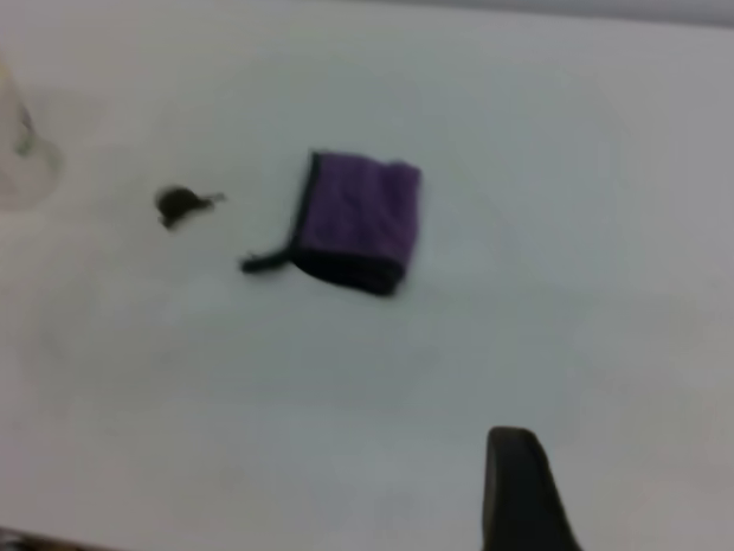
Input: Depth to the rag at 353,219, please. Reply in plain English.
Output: Relative to the camera, the rag at 353,219 sits at a depth of 58.6 centimeters.
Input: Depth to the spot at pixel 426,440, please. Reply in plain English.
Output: Relative to the camera, the spot at pixel 426,440 sits at a depth of 50.5 centimeters.
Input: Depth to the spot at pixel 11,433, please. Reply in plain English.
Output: Relative to the camera, the spot at pixel 11,433 sits at a depth of 52.6 centimeters.
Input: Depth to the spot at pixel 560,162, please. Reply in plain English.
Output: Relative to the camera, the spot at pixel 560,162 sits at a depth of 62.3 centimeters.
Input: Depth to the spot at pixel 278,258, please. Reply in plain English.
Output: Relative to the camera, the spot at pixel 278,258 sits at a depth of 58.7 centimeters.
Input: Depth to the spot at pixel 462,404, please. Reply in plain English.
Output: Relative to the camera, the spot at pixel 462,404 sits at a depth of 51.7 centimeters.
